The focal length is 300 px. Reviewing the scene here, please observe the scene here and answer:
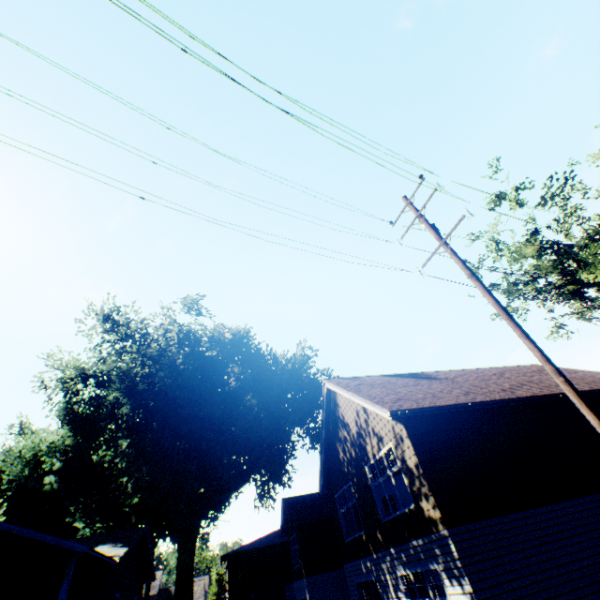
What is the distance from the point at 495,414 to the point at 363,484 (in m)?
6.36

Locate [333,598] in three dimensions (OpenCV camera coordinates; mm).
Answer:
(2416, 21679, 21781)

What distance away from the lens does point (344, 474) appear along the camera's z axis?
1548 centimetres

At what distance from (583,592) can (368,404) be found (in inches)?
287

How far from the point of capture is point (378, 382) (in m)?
16.0

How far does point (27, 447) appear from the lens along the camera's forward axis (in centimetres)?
2822

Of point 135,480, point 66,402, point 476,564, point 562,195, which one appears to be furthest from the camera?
point 66,402

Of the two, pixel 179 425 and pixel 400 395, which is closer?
pixel 400 395

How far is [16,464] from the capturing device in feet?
83.2

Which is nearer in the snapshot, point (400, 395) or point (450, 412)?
point (450, 412)

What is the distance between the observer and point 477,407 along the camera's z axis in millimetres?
11555

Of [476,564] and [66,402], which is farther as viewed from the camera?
[66,402]

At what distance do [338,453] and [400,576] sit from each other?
5.88 m

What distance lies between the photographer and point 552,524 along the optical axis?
30.2ft

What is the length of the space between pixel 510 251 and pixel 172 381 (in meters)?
33.0

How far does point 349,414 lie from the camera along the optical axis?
14953mm

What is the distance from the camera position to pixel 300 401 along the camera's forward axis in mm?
33531

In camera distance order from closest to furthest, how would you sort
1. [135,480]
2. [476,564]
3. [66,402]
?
[476,564]
[135,480]
[66,402]

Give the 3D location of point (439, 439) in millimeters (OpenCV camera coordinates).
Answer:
(4873, 4873, 10500)

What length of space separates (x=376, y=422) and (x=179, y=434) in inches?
955

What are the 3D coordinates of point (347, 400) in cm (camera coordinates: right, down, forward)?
(240, 510, 1518)

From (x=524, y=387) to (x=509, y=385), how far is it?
0.61 m

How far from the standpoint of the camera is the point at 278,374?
3362 centimetres
